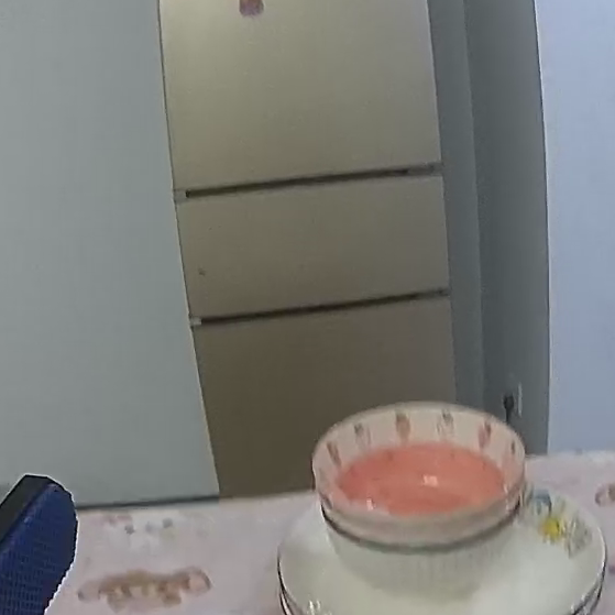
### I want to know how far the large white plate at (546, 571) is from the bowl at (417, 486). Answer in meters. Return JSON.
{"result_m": 0.107}

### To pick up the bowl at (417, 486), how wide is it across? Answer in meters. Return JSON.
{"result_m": 0.109}

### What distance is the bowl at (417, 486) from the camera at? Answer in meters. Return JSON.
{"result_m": 0.410}

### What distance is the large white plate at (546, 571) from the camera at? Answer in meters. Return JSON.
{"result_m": 0.406}

